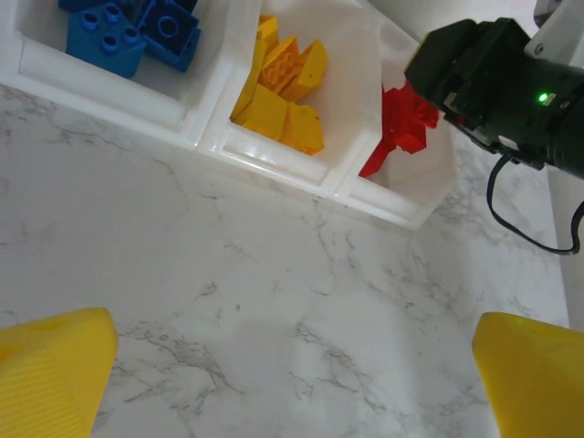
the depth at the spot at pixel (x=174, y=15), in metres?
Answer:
0.246
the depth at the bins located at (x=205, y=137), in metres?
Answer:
0.247
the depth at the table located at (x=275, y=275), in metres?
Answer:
0.296
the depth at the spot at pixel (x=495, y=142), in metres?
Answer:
0.265
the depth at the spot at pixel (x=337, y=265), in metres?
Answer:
0.337
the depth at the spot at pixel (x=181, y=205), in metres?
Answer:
0.265
